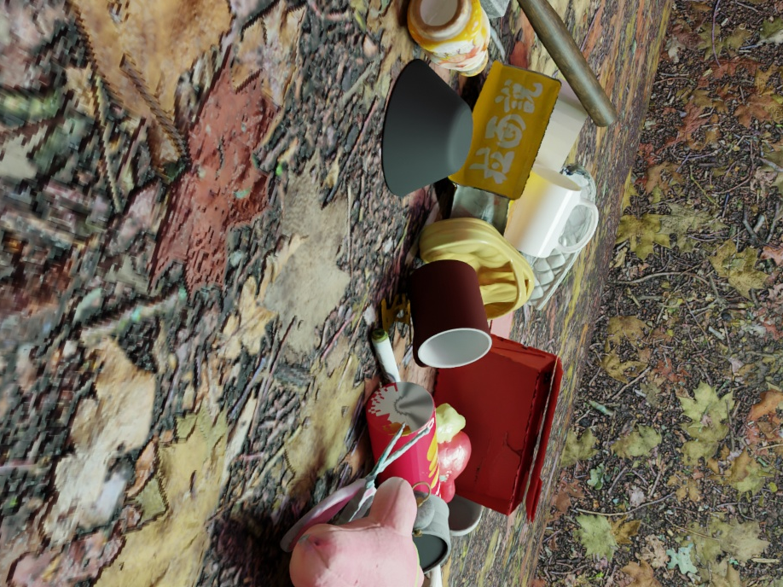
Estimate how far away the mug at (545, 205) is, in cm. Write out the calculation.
Edge pixels: (571, 177), (534, 257)
True span across the line of sight ≈ 10.6 cm
Apparent span = sqrt((571 - 534)^2 + (257 - 177)^2) = 88 px
Focal length ≈ 780 px
Distance = focal length * true span / apparent span = 780 * 10.6 / 88 = 94.0 cm
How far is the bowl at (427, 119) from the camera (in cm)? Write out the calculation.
Edge pixels: (416, 58), (416, 190)
True span across the line of sight ≈ 11.9 cm
Apparent span = 190 - 58 = 132 px
Distance = focal length * true span / apparent span = 780 * 11.9 / 132 = 70.3 cm
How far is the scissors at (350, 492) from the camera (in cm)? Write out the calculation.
Edge pixels: (289, 552), (431, 421)
True span across the line of sight ≈ 17.4 cm
Apparent span = sqrt((431 - 289)^2 + (552 - 421)^2) = 193 px
Distance = focal length * true span / apparent span = 780 * 17.4 / 193 = 70.3 cm
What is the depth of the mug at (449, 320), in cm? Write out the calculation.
Edge pixels: (449, 259), (449, 368)
True span across the line of sight ≈ 10.9 cm
Apparent span = 368 - 259 = 109 px
Distance = focal length * true span / apparent span = 780 * 10.9 / 109 = 78.0 cm
